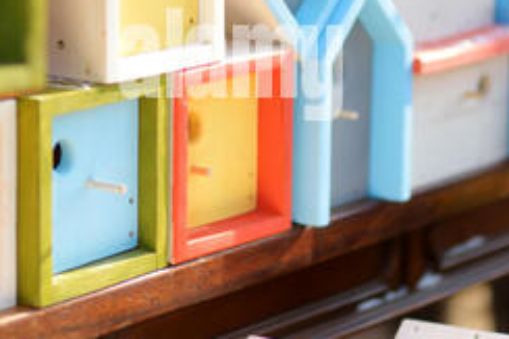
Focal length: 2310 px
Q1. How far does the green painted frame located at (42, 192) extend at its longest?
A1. About 0.17 meters.

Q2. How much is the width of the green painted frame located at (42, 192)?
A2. About 0.12 meters.

